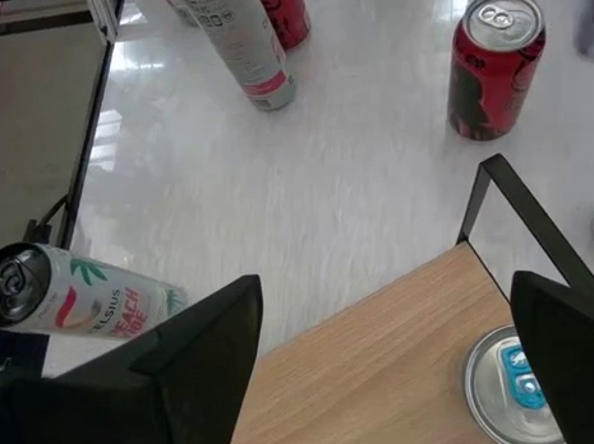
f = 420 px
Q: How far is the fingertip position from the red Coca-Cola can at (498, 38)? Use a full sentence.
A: The red Coca-Cola can at (498, 38) sits 0.245 meters from the gripper's fingertips.
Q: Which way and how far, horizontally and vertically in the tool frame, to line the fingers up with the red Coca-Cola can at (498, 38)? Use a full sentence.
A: The sideways and vertical offset from the gripper's axis to the red Coca-Cola can at (498, 38) is 0.093 meters right and 0.080 meters up.
